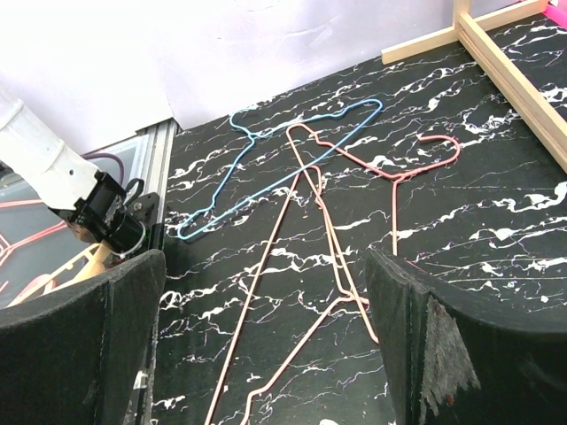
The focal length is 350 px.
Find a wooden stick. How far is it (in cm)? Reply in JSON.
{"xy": [546, 123], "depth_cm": 41.9}
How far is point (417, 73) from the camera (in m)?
0.59
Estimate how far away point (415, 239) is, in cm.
42.2
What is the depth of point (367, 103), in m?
0.59
